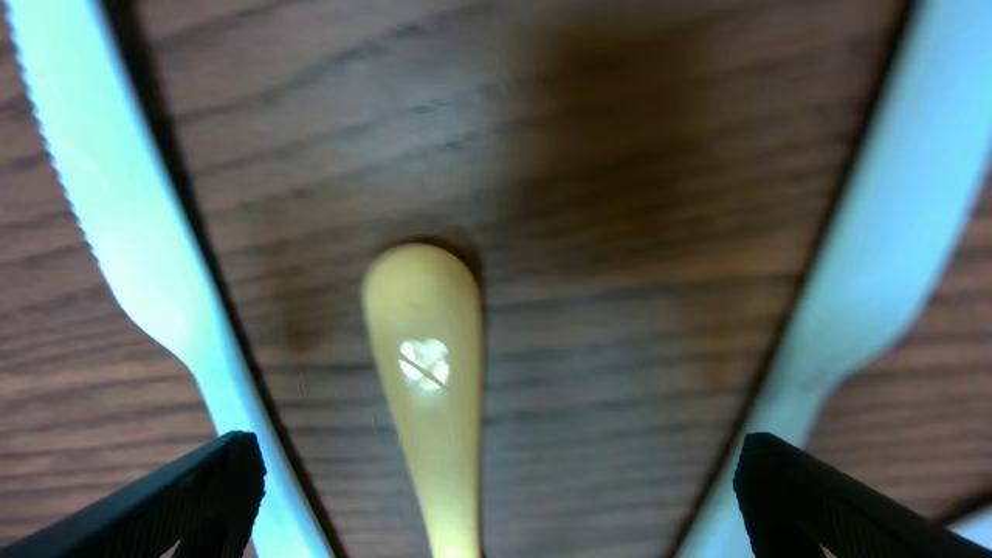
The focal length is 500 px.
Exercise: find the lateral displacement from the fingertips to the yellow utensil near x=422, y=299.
Just about 1.4cm left.

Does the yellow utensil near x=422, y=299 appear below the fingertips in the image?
No.

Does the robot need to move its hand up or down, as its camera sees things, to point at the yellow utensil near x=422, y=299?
Shift up.

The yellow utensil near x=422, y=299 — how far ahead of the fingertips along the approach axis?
About 1.8cm.

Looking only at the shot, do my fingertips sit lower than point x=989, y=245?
Yes.

